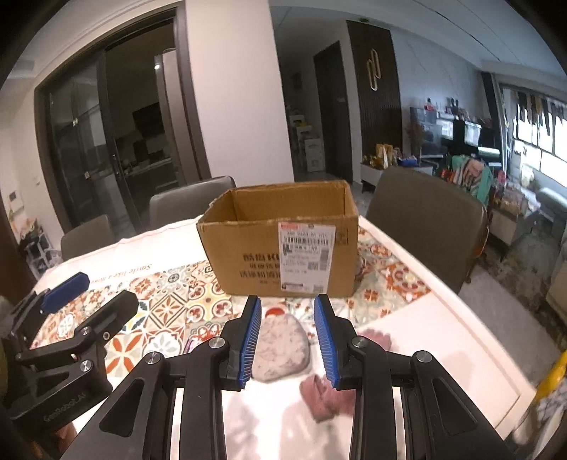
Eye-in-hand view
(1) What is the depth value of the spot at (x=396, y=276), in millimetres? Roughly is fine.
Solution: around 369mm
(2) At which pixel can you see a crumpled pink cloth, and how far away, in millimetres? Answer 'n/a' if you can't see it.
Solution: (x=326, y=393), 185mm
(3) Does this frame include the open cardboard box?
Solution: yes
